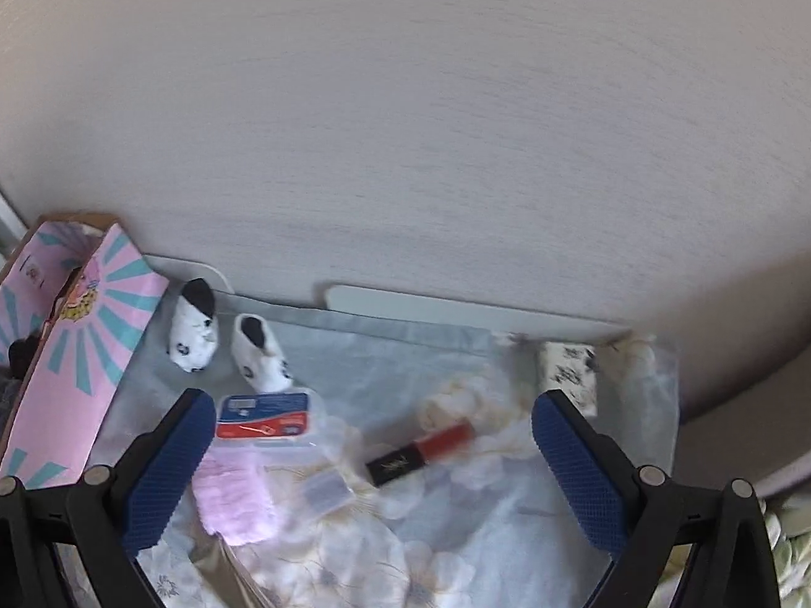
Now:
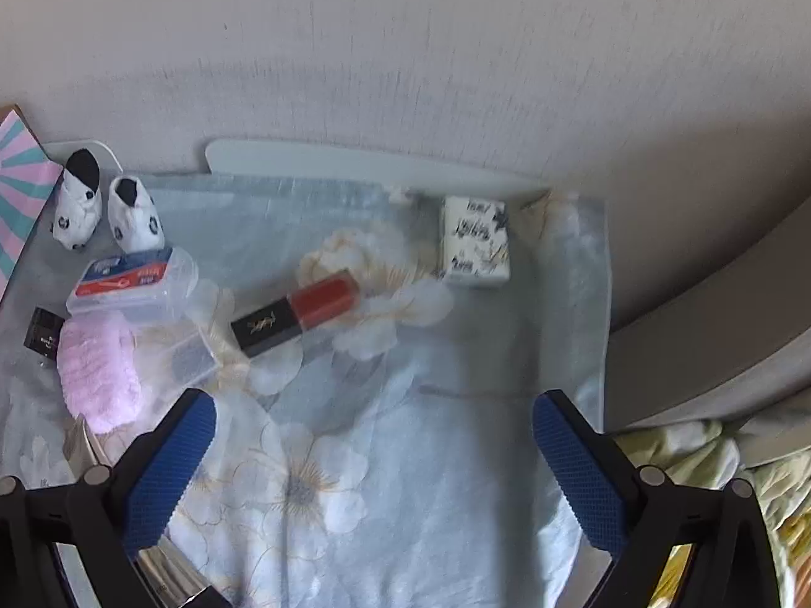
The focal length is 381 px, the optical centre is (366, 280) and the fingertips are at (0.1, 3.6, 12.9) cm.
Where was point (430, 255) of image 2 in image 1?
[531, 395]
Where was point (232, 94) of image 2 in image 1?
[357, 251]
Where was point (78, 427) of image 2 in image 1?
[213, 541]
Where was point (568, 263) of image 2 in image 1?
[644, 402]
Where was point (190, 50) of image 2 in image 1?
[322, 210]
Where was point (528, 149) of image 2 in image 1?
[618, 303]
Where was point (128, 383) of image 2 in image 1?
[267, 508]
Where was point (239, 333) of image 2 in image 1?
[373, 471]
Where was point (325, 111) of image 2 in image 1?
[447, 272]
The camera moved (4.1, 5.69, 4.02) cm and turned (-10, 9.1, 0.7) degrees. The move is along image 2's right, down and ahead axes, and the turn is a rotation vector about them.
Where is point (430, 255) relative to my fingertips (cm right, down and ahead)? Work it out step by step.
In image 1: (531, 395)
Lens distortion: too large to triangulate
Depth by eye ≈ 25.9 cm
Right of the camera = (x − centre x) × depth / focal length = (430 − 366) × 25.9 / 381 = 4.4 cm
Down from the camera = (y − centre y) × depth / focal length = (255 − 280) × 25.9 / 381 = -1.7 cm
From the fingertips = (right, down, depth) − fingertips = (4.4, -1.7, 25.9) − (0.1, 3.6, 12.9) = (4.3, -5.3, 13.0) cm
Would closing now pinch that exact spot? no
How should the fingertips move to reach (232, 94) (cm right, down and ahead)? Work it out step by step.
In image 1: (357, 251)
Lens distortion: too large to triangulate
Depth by eye ≈ 22.0 cm
Right of the camera ≈ -8.9 cm
Down from the camera ≈ -12.3 cm
From the fingertips = (right, down, depth) − fingertips = (-8.9, -12.3, 22.0) − (0.1, 3.6, 12.9) = (-9.0, -15.9, 9.1) cm
Would closing now pinch that exact spot? no
